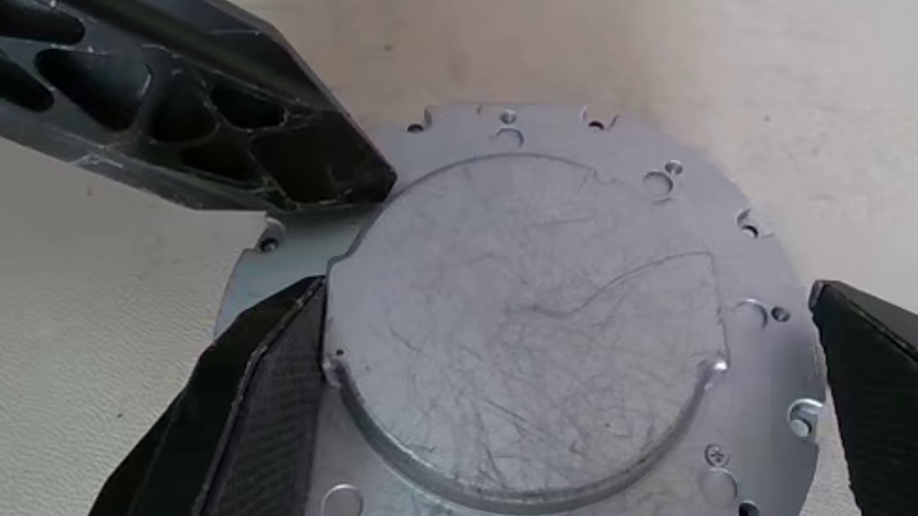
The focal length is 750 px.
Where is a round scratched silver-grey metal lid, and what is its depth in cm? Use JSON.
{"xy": [568, 451], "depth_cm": 8.9}
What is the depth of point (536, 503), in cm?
8.6
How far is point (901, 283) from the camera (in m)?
0.143
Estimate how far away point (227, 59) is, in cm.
8.7
